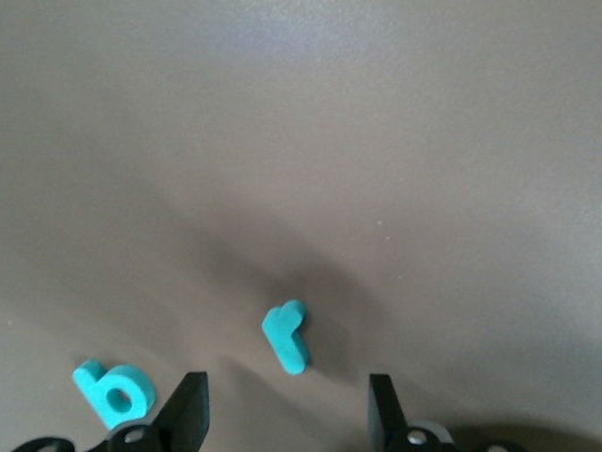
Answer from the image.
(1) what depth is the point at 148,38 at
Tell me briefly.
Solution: 0.157 meters, roughly.
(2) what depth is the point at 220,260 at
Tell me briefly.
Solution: 0.170 meters, roughly.
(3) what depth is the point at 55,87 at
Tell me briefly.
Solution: 0.166 meters, roughly.
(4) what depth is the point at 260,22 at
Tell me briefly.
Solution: 0.150 meters, roughly.
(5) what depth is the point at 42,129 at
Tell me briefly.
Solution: 0.170 meters, roughly.
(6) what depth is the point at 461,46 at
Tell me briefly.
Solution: 0.142 meters, roughly.
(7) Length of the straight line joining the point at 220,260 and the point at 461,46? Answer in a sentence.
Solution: I'd say 0.114 meters.
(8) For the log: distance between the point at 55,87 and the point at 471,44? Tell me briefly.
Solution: ~0.149 meters
